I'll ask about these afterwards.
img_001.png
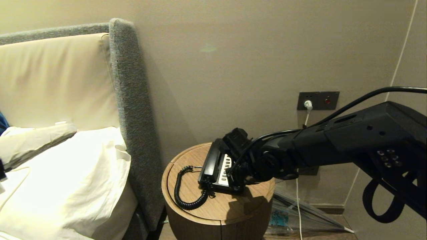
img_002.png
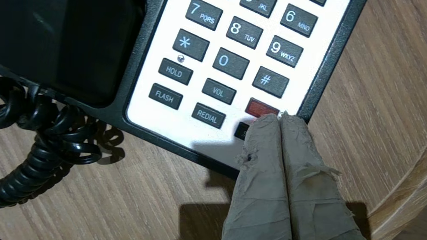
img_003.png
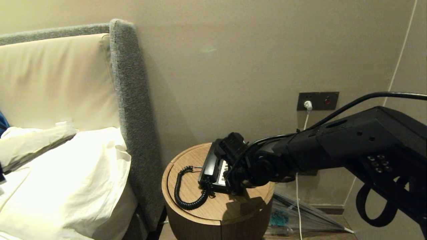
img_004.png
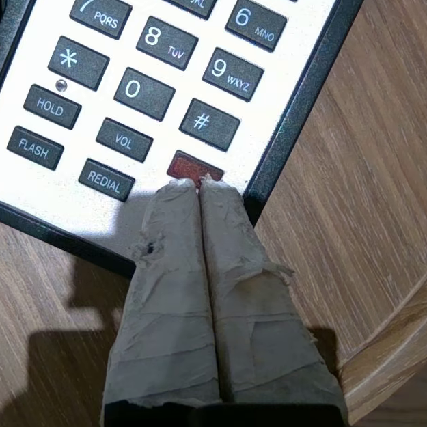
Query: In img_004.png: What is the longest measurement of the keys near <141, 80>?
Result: 1.5 cm
